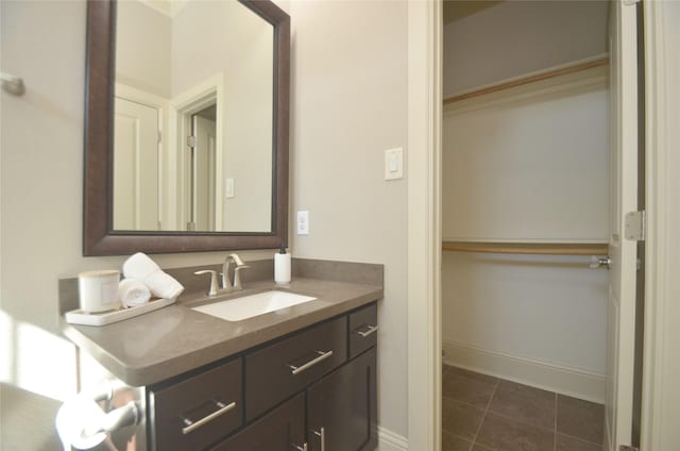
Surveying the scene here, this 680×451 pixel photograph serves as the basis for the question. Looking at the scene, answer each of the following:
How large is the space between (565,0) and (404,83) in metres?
1.60

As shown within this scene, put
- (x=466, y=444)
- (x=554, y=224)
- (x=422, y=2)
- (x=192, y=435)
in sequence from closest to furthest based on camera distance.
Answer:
(x=192, y=435)
(x=422, y=2)
(x=466, y=444)
(x=554, y=224)

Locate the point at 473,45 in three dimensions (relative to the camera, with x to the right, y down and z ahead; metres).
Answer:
(1.03, -1.40, 2.16)

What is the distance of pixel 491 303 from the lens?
2072mm

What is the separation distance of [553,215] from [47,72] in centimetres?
253

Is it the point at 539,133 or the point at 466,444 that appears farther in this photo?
the point at 539,133

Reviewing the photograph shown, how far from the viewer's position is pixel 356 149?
129cm

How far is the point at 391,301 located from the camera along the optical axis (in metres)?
1.20

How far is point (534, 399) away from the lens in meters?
1.76

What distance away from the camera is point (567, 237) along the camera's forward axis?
1818 mm

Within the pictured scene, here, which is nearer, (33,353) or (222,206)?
(33,353)

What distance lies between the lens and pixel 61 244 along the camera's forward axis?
0.82 meters

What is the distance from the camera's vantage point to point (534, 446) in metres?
1.38

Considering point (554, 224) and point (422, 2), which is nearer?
point (422, 2)

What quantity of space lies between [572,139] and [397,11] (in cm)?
144

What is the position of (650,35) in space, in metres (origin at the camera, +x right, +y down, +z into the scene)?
(0.91, -0.55, 0.81)

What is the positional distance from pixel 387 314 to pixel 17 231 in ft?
4.04

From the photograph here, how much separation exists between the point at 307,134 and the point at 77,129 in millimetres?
901

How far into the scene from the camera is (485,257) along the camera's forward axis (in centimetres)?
210

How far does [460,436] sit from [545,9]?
107 inches

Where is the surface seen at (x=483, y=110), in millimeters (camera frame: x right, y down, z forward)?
(1079, -864, 2084)

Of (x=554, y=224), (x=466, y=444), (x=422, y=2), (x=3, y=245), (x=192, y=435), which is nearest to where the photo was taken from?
(x=192, y=435)

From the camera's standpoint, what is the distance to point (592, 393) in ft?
5.68
